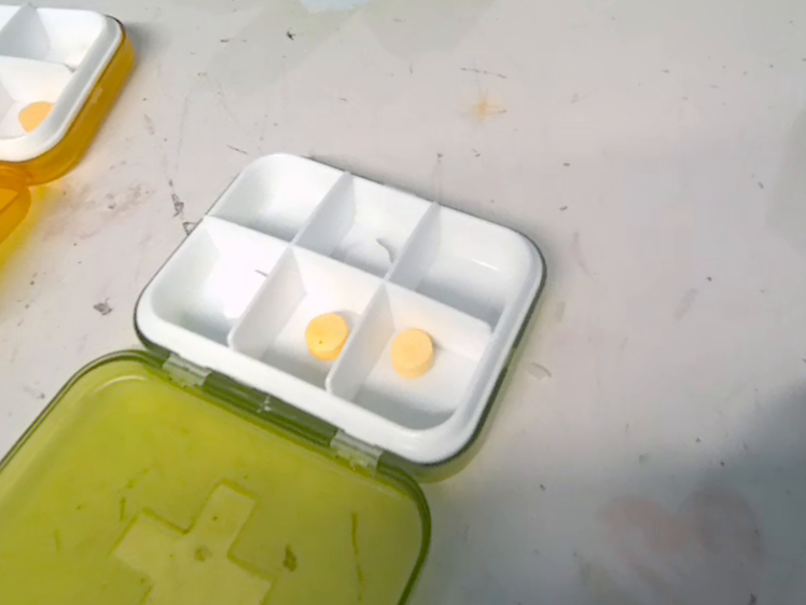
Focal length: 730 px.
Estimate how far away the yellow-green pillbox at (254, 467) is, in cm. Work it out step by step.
Real size ≈ 9.7 cm
Edges: (96, 361), (416, 576)
Size in pixels = √((416 - 96)² + (576 - 361)²) = 386 px
Depth = focal length · real size / size in pixels = 730 · 9.7 / 386 = 18.3 cm
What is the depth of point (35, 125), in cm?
24.0
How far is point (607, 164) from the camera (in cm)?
23.9
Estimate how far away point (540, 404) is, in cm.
18.7
